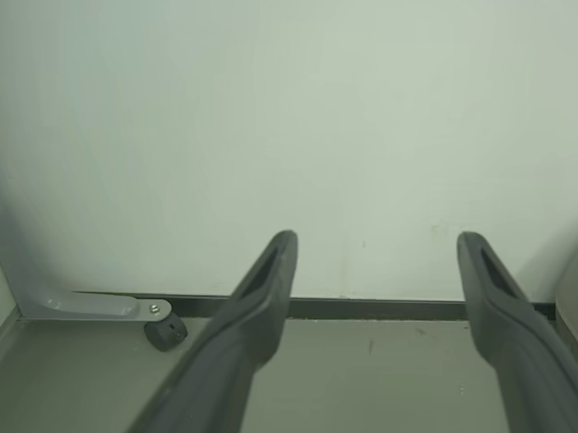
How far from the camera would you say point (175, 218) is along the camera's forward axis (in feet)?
2.27

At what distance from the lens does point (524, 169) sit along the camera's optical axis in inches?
23.67

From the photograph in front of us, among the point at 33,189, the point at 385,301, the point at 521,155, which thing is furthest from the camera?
the point at 385,301

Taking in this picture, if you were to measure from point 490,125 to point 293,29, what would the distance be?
317 millimetres

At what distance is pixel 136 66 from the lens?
563mm

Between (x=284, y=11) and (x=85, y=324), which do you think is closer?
(x=284, y=11)

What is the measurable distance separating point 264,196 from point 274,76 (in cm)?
18.9

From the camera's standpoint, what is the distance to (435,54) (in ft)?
1.70

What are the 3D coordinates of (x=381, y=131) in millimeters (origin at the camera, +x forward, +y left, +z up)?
(587, -138, 127)

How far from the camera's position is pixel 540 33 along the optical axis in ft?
1.60

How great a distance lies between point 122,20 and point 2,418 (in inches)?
22.84

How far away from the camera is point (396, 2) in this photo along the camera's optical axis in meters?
0.49

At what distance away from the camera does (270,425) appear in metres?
0.63

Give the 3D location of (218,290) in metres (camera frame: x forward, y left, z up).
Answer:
(0.781, 0.126, -0.139)

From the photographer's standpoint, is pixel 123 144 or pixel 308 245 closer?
pixel 123 144

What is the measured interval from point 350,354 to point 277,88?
486 millimetres

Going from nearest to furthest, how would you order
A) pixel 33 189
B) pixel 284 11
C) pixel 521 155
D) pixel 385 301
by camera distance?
pixel 284 11, pixel 521 155, pixel 33 189, pixel 385 301

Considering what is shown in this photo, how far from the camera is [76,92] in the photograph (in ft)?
1.92

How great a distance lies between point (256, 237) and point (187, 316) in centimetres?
22.8

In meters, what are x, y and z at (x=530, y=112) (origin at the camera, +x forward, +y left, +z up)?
(0.548, -0.365, 0.161)

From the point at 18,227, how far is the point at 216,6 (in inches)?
17.77

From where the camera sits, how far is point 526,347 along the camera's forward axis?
9.1cm
